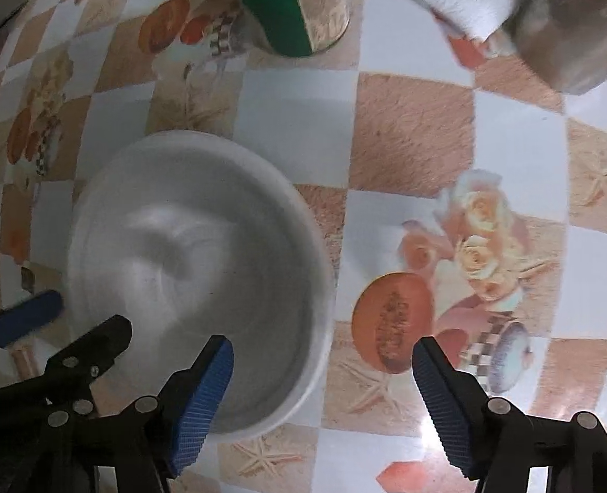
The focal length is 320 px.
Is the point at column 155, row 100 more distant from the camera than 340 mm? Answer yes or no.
no
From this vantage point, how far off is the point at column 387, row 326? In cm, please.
15.2 cm
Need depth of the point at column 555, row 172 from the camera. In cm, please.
13.3 cm
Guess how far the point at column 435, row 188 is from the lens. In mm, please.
146 mm
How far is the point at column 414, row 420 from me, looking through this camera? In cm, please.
15.0 cm
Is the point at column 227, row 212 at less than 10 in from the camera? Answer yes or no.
yes
